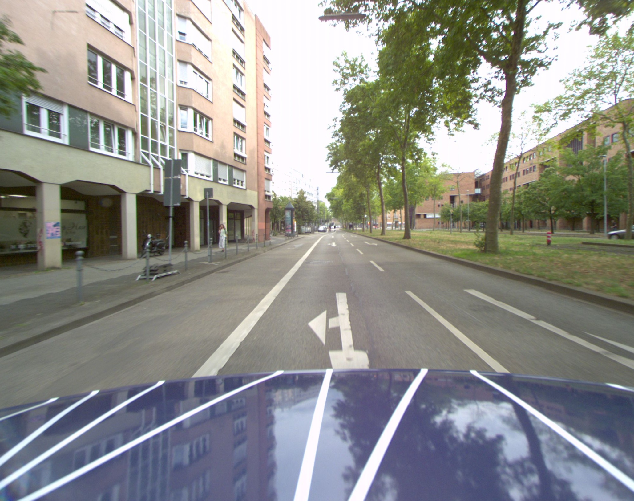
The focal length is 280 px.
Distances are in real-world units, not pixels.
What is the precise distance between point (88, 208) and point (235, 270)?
335 inches

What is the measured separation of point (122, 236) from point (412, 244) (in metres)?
17.3

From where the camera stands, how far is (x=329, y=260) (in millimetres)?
13706

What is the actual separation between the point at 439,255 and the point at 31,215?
17.7 m

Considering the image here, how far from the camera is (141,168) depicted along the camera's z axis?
13.8m

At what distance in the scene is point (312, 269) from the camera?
438 inches

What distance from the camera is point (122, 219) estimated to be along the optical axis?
51.4 feet

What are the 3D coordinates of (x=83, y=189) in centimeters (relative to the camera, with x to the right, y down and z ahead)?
(-1030, -276, 1281)

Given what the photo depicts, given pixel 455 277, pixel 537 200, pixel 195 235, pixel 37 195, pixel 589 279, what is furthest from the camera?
pixel 537 200

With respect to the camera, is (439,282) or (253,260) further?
(253,260)

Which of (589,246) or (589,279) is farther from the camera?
(589,246)

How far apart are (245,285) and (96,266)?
319 inches

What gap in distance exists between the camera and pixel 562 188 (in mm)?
30880

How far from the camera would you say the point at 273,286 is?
821 centimetres

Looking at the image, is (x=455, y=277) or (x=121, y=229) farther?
(x=121, y=229)

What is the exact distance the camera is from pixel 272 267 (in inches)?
472

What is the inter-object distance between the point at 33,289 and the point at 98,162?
6.07 m

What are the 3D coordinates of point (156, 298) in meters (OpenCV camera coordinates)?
(-3.89, 1.14, 7.19)

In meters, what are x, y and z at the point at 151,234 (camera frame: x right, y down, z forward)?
(-9.98, -1.02, 17.63)

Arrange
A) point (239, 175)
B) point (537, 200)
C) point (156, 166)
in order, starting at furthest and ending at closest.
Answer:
1. point (537, 200)
2. point (239, 175)
3. point (156, 166)

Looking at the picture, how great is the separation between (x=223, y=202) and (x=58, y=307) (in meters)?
14.9

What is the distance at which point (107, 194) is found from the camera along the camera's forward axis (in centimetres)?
1313

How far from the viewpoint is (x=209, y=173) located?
62.3 ft
